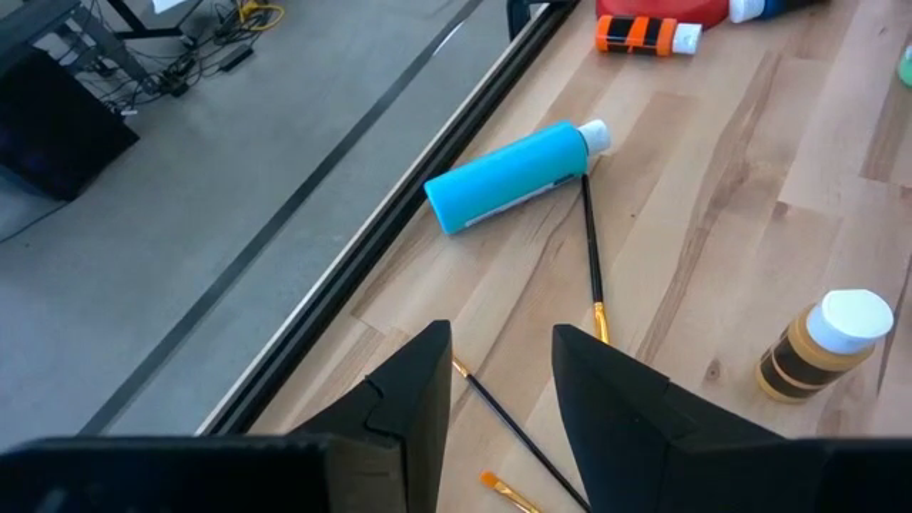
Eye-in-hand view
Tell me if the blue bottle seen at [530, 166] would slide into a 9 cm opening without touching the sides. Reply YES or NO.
YES.
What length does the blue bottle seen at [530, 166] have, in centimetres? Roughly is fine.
16 cm.
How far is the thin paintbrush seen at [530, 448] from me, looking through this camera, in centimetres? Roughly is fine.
30 cm.
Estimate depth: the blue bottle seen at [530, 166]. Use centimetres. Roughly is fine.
38 cm.
